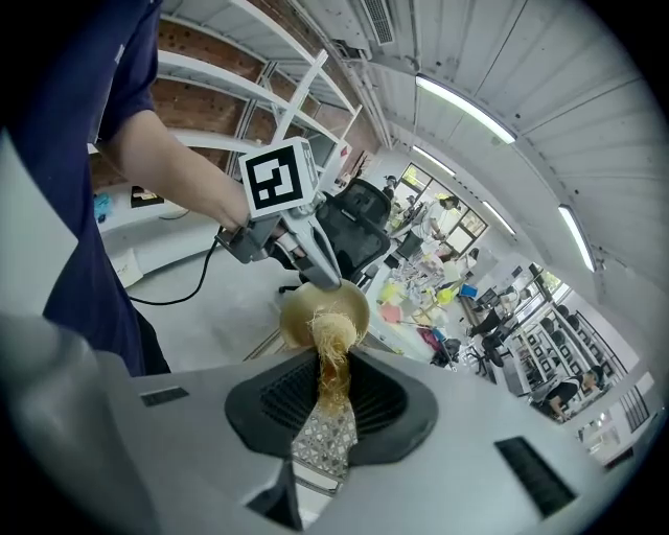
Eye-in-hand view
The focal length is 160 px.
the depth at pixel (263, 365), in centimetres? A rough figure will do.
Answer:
7
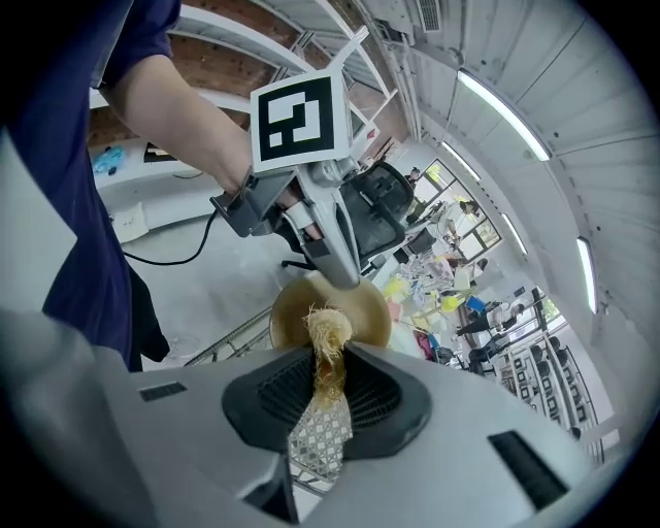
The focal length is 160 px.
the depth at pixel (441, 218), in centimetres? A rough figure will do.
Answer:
197
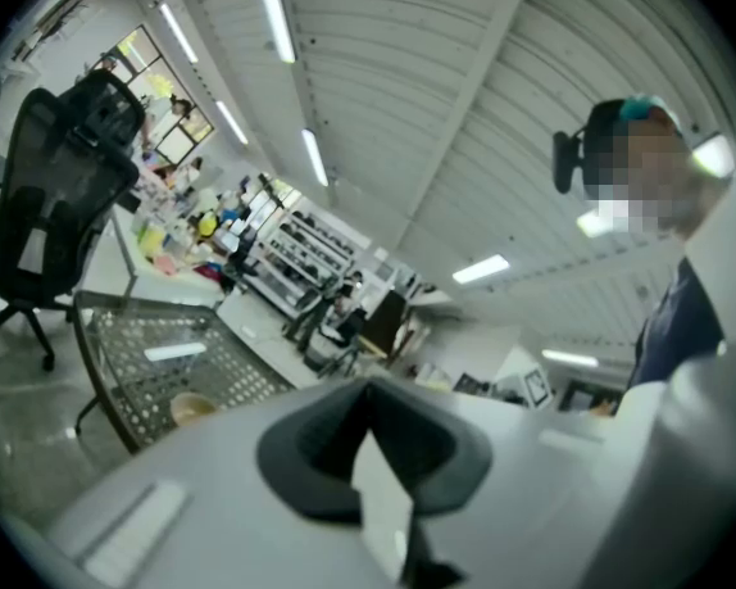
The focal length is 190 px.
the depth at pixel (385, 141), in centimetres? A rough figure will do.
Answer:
192
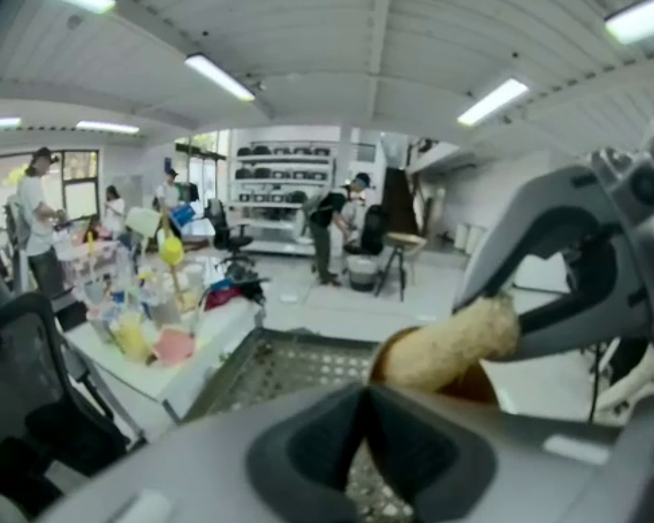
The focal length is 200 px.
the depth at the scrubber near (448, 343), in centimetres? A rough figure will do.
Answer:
7
